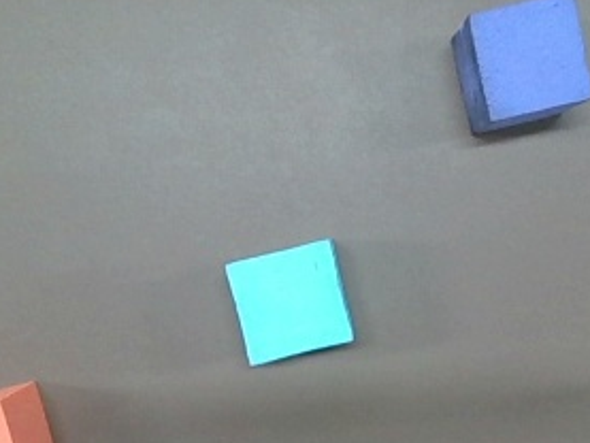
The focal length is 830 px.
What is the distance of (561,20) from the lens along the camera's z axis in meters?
0.459

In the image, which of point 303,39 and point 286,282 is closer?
point 286,282

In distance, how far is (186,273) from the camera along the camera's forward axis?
52.8 cm

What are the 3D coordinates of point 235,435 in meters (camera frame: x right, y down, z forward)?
(-0.039, 0.139, 0.526)

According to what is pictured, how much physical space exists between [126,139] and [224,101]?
0.214 feet

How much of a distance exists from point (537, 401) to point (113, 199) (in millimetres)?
299

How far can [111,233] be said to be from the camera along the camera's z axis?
1.738 feet

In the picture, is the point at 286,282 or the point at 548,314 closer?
the point at 286,282

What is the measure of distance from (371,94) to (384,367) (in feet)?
0.560

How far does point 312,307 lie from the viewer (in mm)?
463

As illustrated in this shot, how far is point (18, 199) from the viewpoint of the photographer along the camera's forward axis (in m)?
0.532

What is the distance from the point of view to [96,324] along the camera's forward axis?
20.86 inches

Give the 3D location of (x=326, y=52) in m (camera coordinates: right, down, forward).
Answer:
(0.021, -0.102, 0.525)

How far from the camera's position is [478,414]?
0.520 metres

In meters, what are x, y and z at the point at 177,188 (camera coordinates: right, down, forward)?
(-0.072, -0.019, 0.528)

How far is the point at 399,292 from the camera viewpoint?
52.2cm

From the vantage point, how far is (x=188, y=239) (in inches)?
20.79

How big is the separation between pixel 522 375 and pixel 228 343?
0.191m

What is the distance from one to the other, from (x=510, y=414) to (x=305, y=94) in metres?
0.241

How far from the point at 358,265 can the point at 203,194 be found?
0.107 metres

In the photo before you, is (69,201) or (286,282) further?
(69,201)
